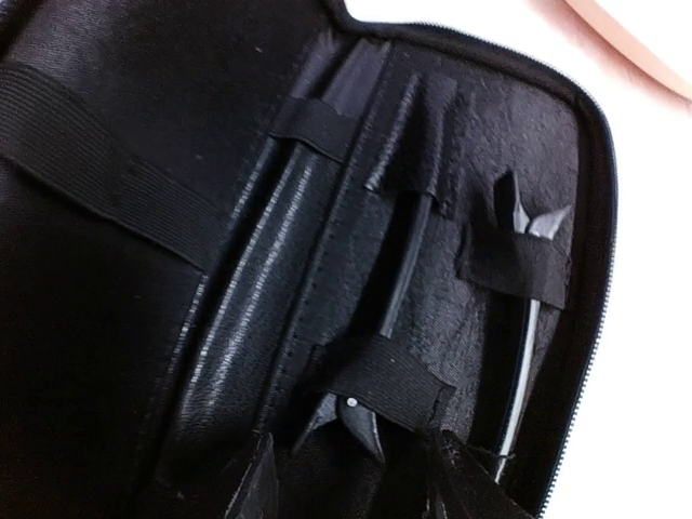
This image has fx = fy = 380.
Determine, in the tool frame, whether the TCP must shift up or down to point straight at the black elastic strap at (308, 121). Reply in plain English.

In the gripper frame, pointing straight at the black elastic strap at (308, 121) requires the gripper to move up.

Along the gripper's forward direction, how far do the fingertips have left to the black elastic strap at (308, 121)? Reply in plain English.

Only counting the approach direction, the black elastic strap at (308, 121) is forward of the fingertip plane by 66 millimetres.

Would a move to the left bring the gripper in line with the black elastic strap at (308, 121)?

Yes

